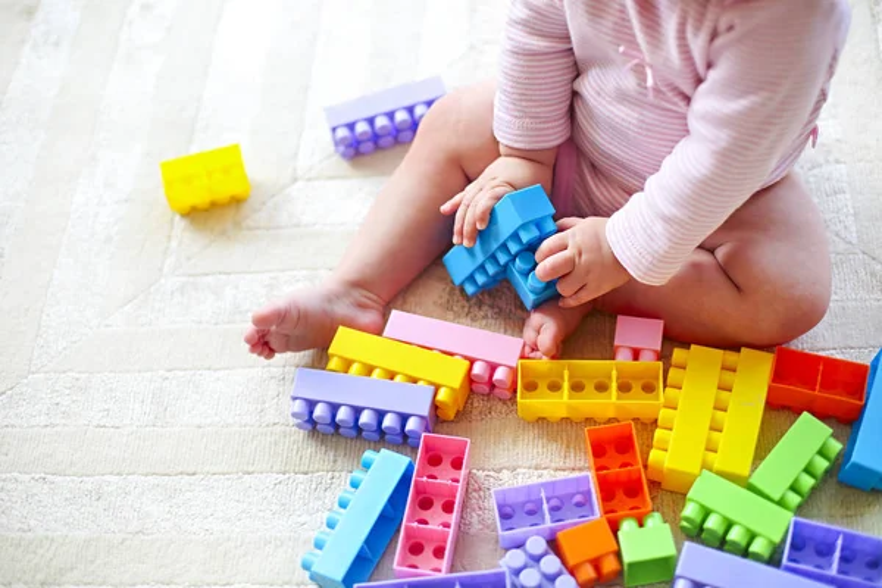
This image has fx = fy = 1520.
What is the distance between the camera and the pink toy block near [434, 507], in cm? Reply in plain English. Measured from the camera, the pink toy block near [434, 507] is 100.9 centimeters away.
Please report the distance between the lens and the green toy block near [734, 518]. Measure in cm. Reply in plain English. In this image, the depth of the green toy block near [734, 518] is roughly 97.0 centimeters.
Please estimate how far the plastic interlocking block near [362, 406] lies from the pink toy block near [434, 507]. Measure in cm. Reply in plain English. The estimated distance from the pink toy block near [434, 507] to the plastic interlocking block near [362, 406] is 8.8 centimeters.
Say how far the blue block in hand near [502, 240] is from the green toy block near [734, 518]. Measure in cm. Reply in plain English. The straight-line distance between the blue block in hand near [502, 240] and the green toy block near [734, 518] is 24.4 centimeters.
